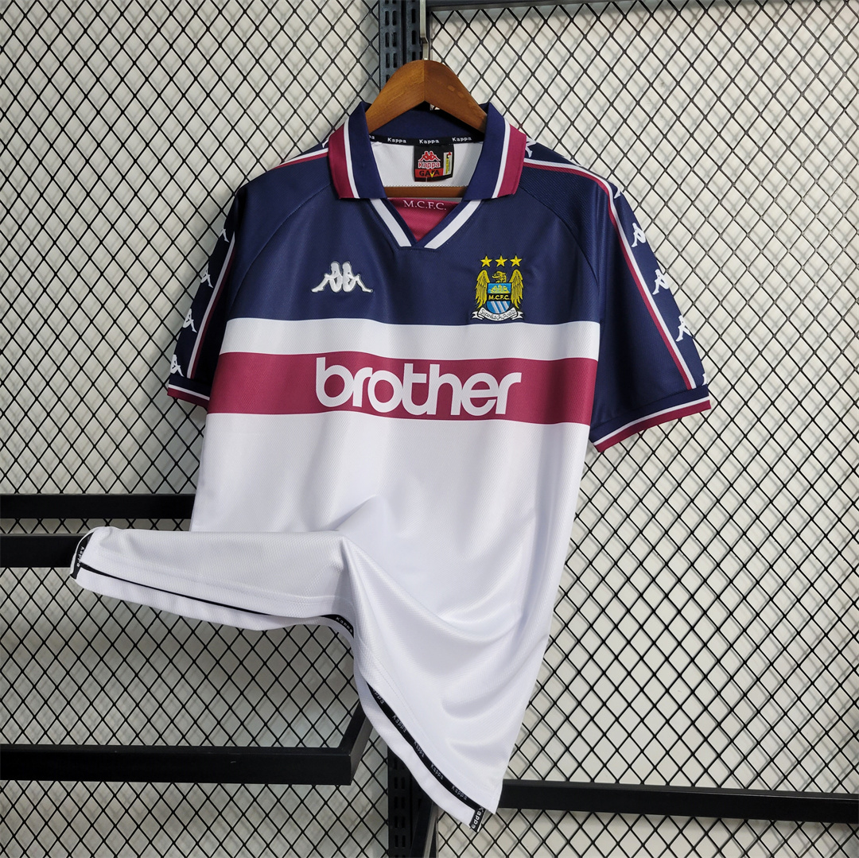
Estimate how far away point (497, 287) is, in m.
0.978
